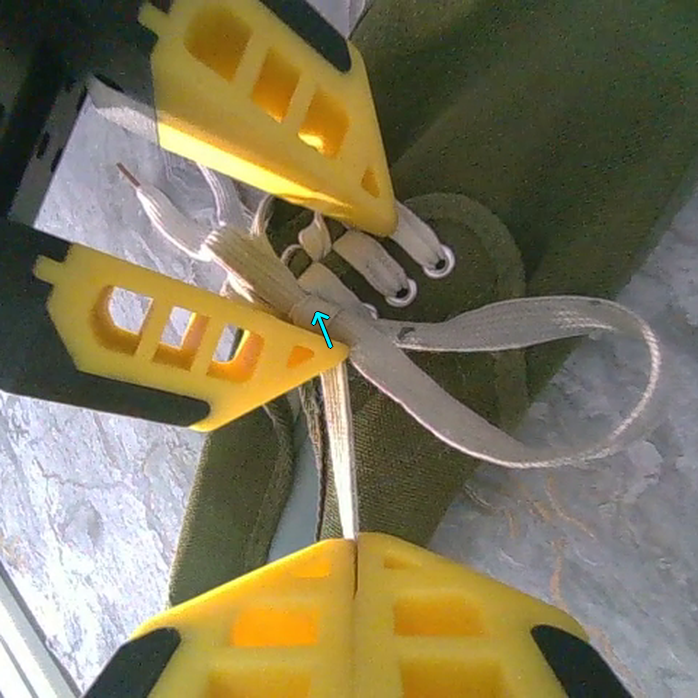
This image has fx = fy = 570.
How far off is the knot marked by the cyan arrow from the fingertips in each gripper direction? left 8 mm, up 24 mm and forward 51 mm
